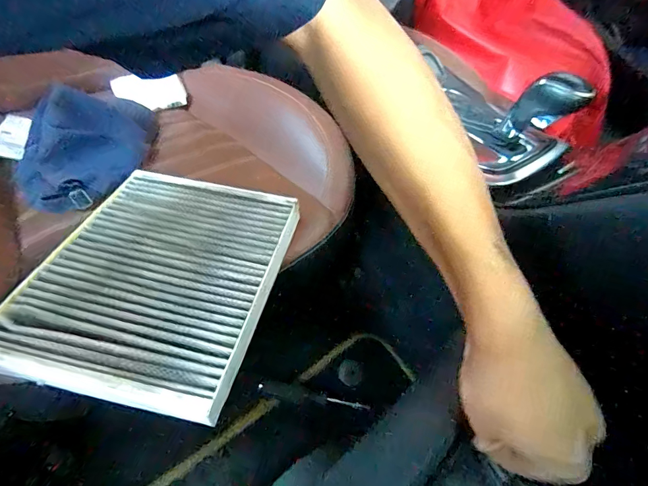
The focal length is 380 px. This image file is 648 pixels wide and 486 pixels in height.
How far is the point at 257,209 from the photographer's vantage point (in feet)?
1.402

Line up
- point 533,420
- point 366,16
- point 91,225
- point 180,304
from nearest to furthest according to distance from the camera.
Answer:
point 533,420 < point 366,16 < point 180,304 < point 91,225

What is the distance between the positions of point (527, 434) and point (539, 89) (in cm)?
32.2

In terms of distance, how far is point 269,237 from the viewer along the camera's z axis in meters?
0.404

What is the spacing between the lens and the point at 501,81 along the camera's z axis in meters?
0.636

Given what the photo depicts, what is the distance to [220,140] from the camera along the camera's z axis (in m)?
0.610

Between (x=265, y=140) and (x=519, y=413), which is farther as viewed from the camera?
(x=265, y=140)

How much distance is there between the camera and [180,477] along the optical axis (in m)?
0.507

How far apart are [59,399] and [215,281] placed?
0.305m

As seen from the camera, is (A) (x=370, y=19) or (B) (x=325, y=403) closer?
(A) (x=370, y=19)

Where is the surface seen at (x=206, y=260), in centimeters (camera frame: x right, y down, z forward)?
(-11.7, 1.7, 38.6)

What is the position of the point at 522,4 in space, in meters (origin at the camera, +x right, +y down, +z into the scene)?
(0.436, -0.525, 0.773)

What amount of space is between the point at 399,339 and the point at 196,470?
12.90 inches

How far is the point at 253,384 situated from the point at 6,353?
1.059 ft

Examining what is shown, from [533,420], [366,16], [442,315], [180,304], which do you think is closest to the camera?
[533,420]

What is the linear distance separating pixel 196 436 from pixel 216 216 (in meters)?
0.318

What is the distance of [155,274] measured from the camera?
373 millimetres

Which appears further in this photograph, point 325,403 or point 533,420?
point 325,403

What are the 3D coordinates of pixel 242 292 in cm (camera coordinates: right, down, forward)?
(-7.6, 4.6, 36.4)

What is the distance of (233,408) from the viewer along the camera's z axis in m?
0.561

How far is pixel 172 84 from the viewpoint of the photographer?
0.672 metres

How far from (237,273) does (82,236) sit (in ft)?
0.531

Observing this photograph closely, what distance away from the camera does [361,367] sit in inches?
23.41
